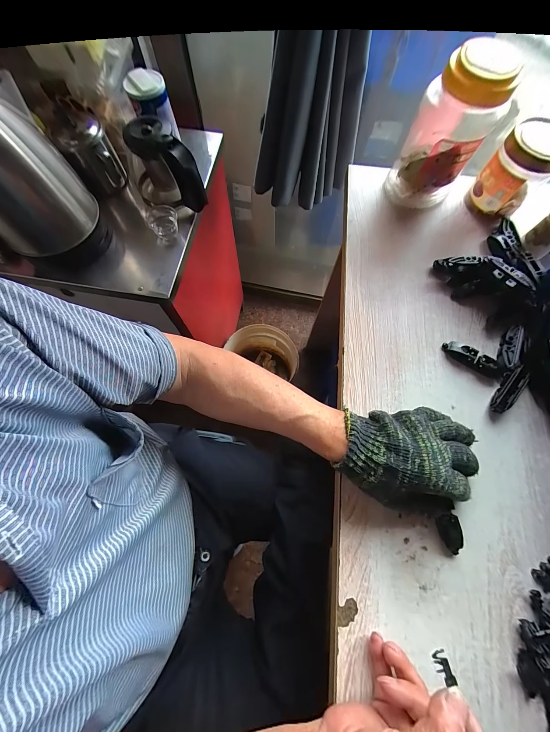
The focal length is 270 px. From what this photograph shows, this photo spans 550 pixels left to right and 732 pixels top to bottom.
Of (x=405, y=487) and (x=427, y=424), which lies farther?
(x=427, y=424)

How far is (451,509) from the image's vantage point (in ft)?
1.00

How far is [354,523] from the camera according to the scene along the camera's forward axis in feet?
1.03

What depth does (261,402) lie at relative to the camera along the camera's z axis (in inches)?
12.53

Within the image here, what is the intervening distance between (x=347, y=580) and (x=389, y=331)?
312 mm

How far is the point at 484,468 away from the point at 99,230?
670 mm

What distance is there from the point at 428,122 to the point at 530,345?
1.199ft

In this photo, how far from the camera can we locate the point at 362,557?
0.30 meters

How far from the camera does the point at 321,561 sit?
426mm

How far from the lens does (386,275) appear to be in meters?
0.43

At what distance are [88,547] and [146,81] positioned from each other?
0.60 metres

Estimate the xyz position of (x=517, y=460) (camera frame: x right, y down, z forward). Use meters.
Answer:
(0.301, 0.117, 0.338)

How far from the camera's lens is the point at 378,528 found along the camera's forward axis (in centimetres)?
31.3

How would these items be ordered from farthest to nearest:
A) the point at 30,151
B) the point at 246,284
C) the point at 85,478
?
the point at 246,284, the point at 30,151, the point at 85,478

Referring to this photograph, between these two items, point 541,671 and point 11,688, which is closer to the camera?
point 11,688

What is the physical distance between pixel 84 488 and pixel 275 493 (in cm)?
33.4

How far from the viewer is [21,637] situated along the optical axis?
6.42 inches

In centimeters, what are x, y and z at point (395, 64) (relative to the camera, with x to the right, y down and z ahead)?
(32.5, -81.8, 73.7)

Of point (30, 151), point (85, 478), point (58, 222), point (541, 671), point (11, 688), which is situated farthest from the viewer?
point (58, 222)

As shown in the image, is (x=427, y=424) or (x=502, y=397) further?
(x=502, y=397)

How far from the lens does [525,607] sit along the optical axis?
0.29m

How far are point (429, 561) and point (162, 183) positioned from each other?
25.69 inches

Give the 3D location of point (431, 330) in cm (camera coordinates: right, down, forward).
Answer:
(22.6, -5.1, 39.3)
